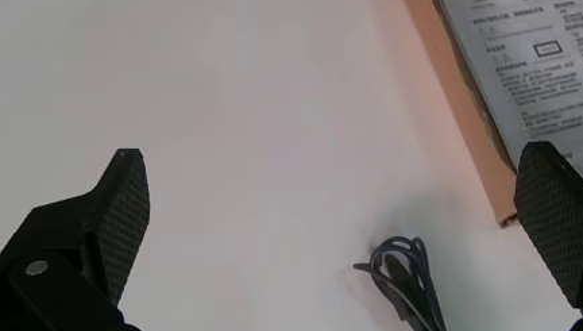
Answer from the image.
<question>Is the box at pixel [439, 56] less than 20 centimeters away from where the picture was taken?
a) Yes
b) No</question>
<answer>b</answer>
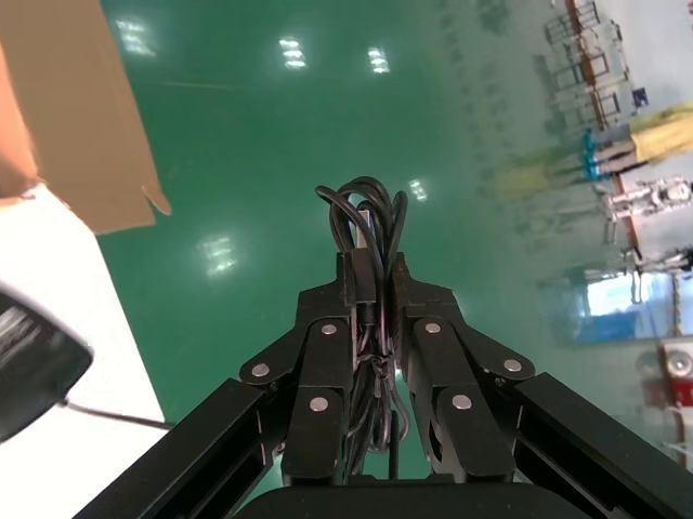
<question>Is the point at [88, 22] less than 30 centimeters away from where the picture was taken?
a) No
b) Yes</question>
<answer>a</answer>
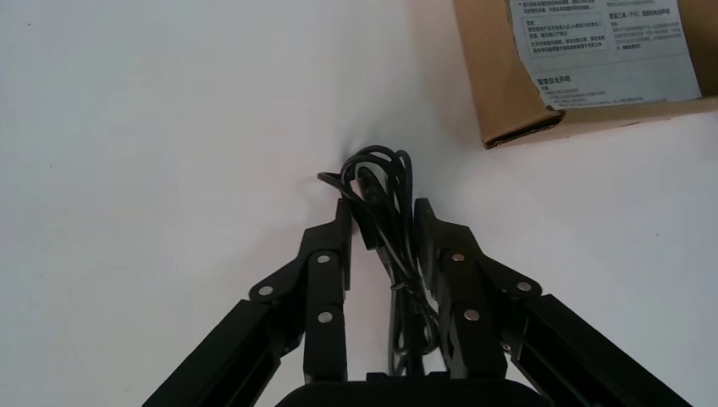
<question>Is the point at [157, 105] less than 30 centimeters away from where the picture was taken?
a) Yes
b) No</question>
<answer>a</answer>
